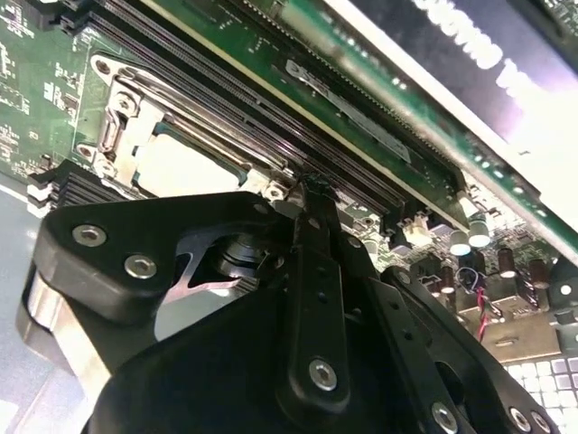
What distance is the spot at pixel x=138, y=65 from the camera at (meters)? The depth is 0.13 meters.
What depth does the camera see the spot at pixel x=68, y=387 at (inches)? The camera is 7 inches from the spot at pixel x=68, y=387.
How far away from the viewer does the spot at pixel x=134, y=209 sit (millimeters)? About 84 millimeters.
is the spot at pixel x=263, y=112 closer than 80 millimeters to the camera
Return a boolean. false
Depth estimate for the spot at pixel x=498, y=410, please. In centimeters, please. Approximately 8 centimeters.
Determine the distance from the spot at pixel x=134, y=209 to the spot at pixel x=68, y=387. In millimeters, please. Roughly 152 millimeters.
